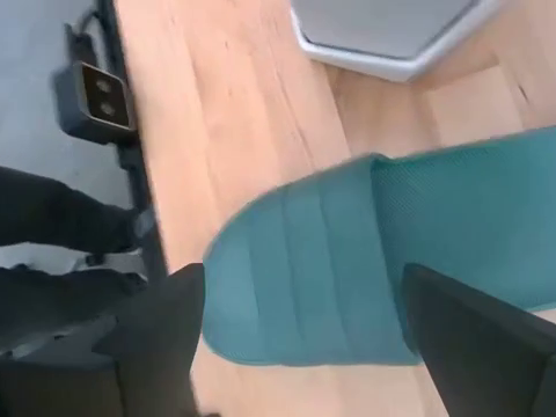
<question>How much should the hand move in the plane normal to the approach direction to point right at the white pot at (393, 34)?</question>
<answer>Go 4.7 cm right and 7.2 cm up.</answer>
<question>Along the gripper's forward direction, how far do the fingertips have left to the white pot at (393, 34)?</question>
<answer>Something like 10.2 cm.</answer>
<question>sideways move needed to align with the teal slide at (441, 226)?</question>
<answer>7.4 cm right, roughly.</answer>
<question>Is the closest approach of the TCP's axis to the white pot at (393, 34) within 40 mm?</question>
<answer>No</answer>
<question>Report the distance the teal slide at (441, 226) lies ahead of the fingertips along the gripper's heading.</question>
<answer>Roughly 7.7 cm ahead of the tips.</answer>
